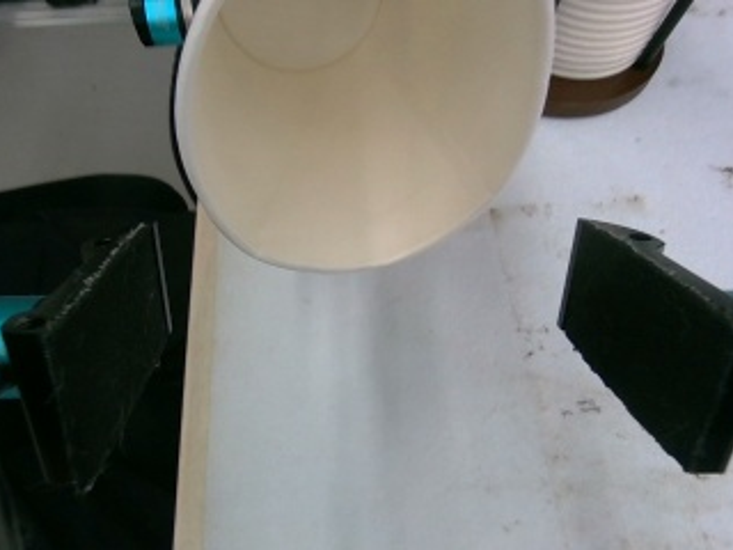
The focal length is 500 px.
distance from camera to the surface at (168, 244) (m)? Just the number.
0.403
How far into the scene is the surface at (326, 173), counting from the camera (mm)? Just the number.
138
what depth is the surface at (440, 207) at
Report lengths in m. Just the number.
0.124
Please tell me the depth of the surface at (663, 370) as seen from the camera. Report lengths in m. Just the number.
0.083
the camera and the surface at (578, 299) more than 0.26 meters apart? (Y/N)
N
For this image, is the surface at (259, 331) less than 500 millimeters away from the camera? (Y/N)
Y
